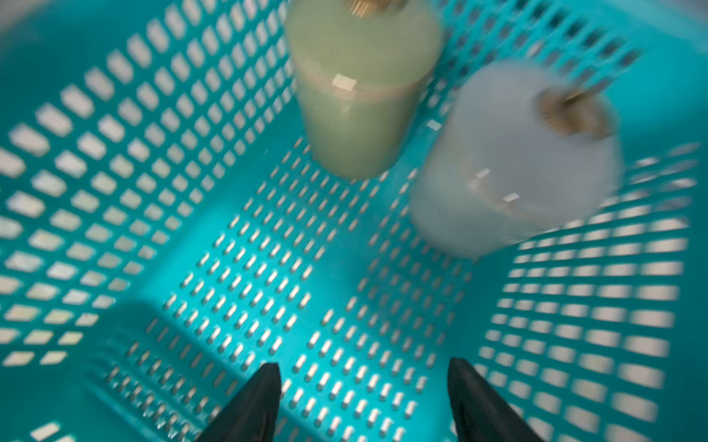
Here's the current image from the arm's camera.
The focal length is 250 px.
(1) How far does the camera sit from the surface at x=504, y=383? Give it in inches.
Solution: I'd estimate 5.3 in.
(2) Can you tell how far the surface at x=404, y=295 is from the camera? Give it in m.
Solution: Around 0.182 m.
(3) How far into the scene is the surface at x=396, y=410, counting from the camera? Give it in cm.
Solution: Maybe 16.0 cm.
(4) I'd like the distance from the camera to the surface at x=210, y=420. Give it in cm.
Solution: I'd say 14.8 cm.
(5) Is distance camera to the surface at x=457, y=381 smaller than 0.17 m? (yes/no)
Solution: Yes.
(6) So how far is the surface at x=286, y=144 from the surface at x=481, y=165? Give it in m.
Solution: It comes to 0.153 m.
